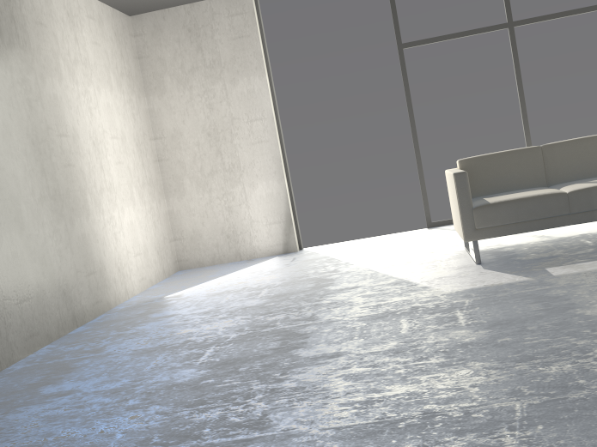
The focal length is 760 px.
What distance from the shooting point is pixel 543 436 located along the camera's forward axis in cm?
198

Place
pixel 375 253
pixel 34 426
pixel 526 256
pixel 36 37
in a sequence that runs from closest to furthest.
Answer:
pixel 34 426, pixel 526 256, pixel 36 37, pixel 375 253

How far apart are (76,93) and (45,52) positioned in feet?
1.60

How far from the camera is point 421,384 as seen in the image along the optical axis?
258 centimetres

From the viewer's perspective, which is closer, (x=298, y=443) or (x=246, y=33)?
(x=298, y=443)

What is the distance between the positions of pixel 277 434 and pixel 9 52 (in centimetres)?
347

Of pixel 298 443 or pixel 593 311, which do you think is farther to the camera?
pixel 593 311

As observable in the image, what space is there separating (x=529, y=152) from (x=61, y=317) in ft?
10.9

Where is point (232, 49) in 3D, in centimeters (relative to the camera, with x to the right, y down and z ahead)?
(-63, -165, 721)

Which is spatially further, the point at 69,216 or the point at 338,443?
the point at 69,216

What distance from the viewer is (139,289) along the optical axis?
20.8 ft

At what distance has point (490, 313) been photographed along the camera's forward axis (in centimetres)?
342

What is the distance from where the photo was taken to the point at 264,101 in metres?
7.22

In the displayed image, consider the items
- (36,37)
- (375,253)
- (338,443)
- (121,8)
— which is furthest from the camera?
(121,8)

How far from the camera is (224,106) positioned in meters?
7.28

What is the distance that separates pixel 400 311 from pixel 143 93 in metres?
4.40

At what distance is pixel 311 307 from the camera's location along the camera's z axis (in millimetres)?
4336

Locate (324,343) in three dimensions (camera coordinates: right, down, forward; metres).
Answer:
(0.12, 0.54, 3.42)

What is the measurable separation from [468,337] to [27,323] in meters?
2.66

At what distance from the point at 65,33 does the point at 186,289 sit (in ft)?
7.08

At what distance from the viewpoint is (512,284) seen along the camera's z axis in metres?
3.98

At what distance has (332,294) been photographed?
4.63m

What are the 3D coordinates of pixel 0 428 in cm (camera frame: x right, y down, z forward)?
(-117, 80, 297)
